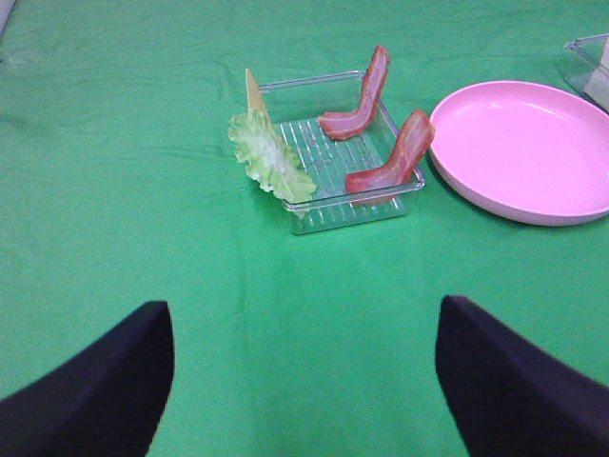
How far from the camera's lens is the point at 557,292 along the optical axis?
409 mm

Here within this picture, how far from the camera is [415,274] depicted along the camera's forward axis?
1.383ft

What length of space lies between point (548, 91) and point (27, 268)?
579 millimetres

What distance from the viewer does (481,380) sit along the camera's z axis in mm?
96

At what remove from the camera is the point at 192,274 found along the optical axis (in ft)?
1.38

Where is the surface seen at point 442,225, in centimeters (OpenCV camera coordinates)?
(13.7, 1.7, 45.9)

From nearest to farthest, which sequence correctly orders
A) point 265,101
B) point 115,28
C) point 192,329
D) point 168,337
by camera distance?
1. point 168,337
2. point 192,329
3. point 265,101
4. point 115,28

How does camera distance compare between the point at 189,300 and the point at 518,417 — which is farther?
the point at 189,300

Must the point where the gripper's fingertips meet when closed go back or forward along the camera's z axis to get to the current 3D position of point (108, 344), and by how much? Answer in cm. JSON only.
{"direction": "back", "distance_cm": 2.8}

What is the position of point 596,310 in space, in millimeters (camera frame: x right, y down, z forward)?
(247, 87, 398)

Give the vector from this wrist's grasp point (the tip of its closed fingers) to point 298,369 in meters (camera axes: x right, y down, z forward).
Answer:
(-0.003, 0.094, 0.245)

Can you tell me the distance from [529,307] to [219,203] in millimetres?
301

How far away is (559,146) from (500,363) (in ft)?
1.68

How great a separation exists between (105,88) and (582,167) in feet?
1.88

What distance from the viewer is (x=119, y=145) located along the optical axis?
0.54 metres

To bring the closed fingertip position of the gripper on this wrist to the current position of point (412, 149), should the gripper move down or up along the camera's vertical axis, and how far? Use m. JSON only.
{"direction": "up", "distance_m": 0.087}

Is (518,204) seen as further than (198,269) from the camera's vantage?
Yes

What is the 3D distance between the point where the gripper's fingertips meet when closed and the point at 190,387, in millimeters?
271

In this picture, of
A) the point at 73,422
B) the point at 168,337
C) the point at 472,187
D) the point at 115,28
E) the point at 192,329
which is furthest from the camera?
the point at 115,28

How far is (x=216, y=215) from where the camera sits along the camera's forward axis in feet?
1.53

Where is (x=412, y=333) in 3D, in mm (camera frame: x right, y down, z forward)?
(90, 103, 385)

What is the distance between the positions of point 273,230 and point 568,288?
0.27 m

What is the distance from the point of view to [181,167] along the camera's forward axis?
0.51 m

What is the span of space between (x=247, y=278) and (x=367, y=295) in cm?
10.7

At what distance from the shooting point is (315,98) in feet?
1.83

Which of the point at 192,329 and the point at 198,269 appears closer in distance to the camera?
the point at 192,329

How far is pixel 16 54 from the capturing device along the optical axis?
2.166 ft
